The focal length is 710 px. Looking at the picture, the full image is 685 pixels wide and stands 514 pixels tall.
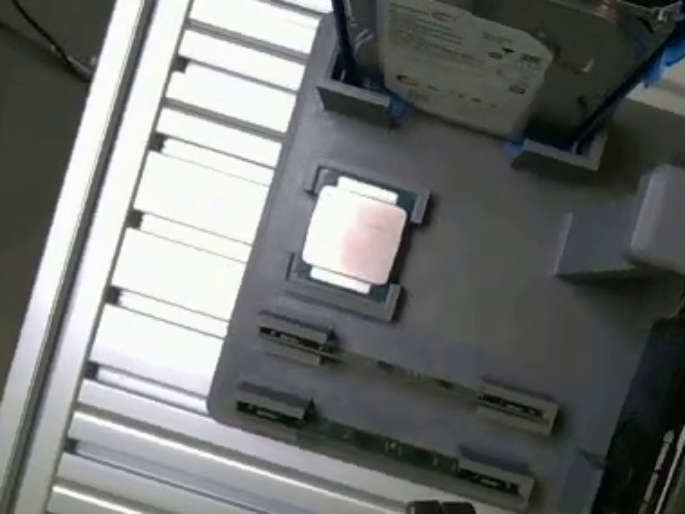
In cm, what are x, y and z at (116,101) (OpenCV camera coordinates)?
(-11.1, -7.6, 36.5)

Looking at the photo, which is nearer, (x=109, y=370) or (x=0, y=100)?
(x=109, y=370)

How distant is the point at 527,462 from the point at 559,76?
0.183m

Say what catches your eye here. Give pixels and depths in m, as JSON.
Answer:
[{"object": "table", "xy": [154, 260], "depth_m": 0.360}, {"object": "tray", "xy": [476, 316], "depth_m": 0.337}, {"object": "ram", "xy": [383, 446], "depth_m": 0.340}, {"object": "hard drive", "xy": [476, 33], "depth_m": 0.236}]

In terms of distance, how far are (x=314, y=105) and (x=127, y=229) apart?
11.2 cm

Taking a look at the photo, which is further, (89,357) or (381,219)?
(89,357)

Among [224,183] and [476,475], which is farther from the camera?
[224,183]

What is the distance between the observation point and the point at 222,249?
0.360 meters

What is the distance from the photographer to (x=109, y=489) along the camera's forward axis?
0.356 m

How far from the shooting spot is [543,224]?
337 millimetres

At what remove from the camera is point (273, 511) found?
35.2cm

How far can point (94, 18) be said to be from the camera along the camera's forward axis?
121.9 cm

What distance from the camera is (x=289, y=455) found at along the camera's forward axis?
34.8cm

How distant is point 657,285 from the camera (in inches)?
13.03

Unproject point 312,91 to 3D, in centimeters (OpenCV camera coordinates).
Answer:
(-1.4, -7.9, 35.0)

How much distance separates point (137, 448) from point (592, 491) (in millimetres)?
221

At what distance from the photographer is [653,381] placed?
0.923 ft

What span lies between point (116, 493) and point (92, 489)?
13 millimetres
